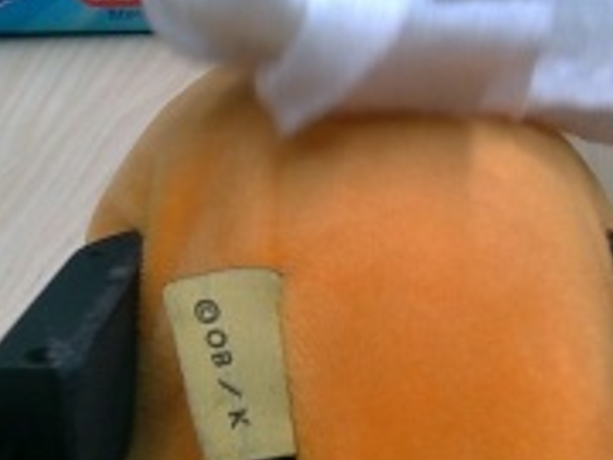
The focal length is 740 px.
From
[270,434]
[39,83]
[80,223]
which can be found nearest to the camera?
[270,434]

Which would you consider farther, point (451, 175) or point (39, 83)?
point (39, 83)

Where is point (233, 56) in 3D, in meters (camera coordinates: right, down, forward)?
(-0.008, -0.019, 0.080)

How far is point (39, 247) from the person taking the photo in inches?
9.32

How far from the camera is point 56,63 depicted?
0.305m

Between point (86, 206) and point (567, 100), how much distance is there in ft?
0.631

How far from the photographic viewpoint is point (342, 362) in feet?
0.238

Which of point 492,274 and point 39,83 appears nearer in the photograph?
point 492,274

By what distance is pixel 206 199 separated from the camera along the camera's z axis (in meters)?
0.084

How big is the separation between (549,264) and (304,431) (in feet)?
0.102

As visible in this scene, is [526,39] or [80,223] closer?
[526,39]

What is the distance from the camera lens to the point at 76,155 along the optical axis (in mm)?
266

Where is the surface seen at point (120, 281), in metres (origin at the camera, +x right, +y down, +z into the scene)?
(-0.020, 0.006, 0.082)

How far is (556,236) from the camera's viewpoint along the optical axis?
8.0cm

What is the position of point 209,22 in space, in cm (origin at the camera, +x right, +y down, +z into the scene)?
(-1.0, -2.1, 7.4)

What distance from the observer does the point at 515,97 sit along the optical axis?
80mm

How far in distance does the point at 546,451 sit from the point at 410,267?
2.2cm

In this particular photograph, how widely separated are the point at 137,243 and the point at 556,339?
0.049 metres

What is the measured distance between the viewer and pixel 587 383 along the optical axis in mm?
75

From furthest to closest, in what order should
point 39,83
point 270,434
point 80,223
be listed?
point 39,83, point 80,223, point 270,434

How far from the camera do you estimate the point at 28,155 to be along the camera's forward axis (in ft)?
0.873

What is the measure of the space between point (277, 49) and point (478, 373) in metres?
0.039

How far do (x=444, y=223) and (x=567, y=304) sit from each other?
0.052 ft
